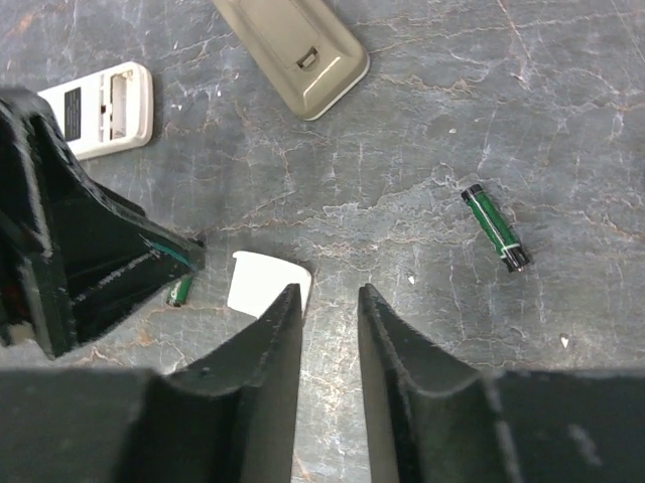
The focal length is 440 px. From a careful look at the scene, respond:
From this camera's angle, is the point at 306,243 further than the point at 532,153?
Yes

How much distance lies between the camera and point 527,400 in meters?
0.03

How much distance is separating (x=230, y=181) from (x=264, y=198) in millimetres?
27

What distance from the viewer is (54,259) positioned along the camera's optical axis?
6.11 inches

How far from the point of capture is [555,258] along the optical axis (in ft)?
0.62

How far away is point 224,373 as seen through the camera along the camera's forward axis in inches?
2.94

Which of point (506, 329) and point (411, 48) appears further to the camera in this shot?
point (411, 48)

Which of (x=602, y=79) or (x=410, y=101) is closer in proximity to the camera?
(x=602, y=79)

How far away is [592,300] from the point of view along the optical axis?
18.1cm

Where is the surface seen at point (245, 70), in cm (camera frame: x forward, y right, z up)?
(26.5, -4.7, 10.4)

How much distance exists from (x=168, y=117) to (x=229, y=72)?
5.2cm

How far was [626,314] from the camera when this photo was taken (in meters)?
0.18

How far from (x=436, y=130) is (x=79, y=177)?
0.518ft

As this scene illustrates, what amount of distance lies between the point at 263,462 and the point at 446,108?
0.619 ft

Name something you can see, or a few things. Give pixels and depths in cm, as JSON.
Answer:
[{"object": "beige remote", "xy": [297, 50], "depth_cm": 22.4}]

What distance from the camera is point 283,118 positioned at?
0.25m

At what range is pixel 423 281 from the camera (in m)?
0.21

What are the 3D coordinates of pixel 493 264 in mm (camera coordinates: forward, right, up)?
(199, 79, -10)
